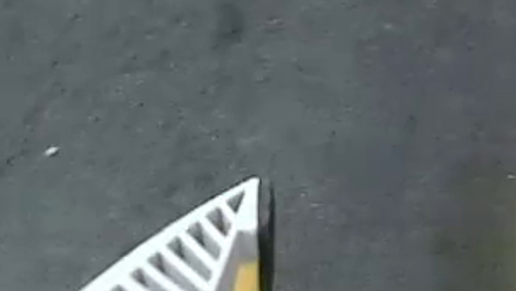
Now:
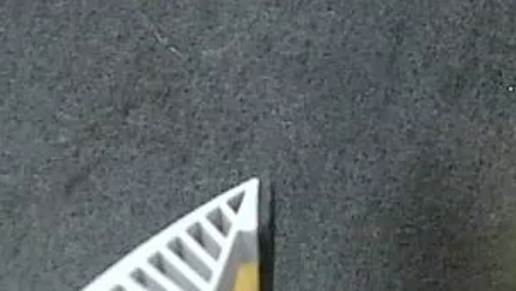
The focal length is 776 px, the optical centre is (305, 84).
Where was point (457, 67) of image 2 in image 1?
[463, 157]
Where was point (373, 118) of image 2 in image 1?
[388, 200]
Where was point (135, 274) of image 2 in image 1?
on the gripper
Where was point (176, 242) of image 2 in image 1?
on the gripper
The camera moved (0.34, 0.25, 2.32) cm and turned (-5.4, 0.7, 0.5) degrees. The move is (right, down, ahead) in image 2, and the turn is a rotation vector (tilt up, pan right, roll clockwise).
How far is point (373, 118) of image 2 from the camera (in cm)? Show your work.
Match in image 1: (388, 200)
Lens distortion: small
Without the rotation = (388, 200) rotated by (5.4, -0.7, -0.5) degrees = (378, 125)
Shift in y = 125 - 118 = 7 px, too small to triangulate
Depth by eye ≈ 16.0 cm
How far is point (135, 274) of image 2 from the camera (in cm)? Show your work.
Match in image 1: it moves with the camera, so can't triangulate
Depth by eye ≈ 10.4 cm
